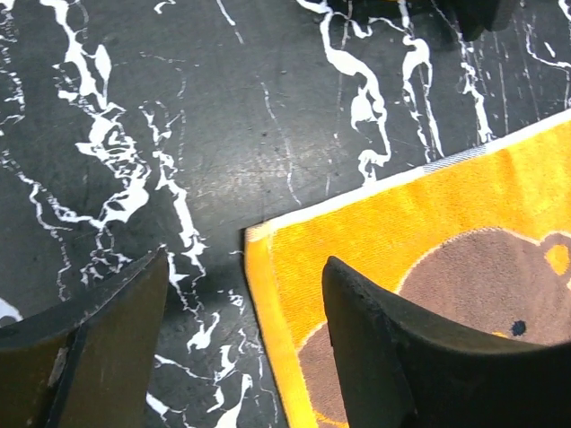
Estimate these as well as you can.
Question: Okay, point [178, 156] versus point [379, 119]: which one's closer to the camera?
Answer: point [178, 156]

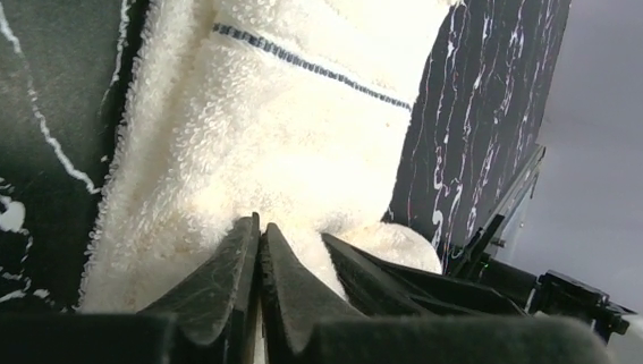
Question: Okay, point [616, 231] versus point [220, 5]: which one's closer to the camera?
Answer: point [220, 5]

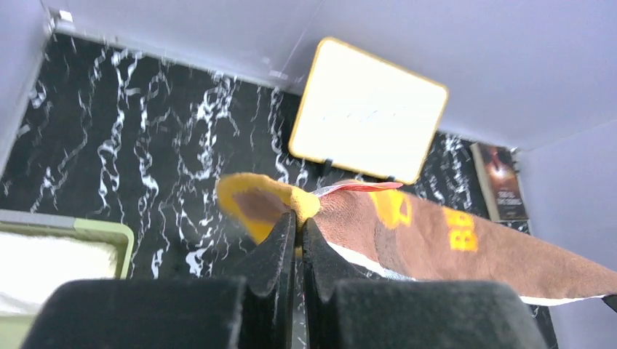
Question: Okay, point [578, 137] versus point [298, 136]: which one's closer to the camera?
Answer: point [298, 136]

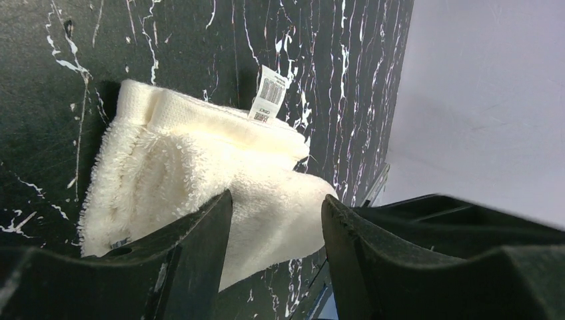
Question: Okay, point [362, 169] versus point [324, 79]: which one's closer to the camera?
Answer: point [324, 79]

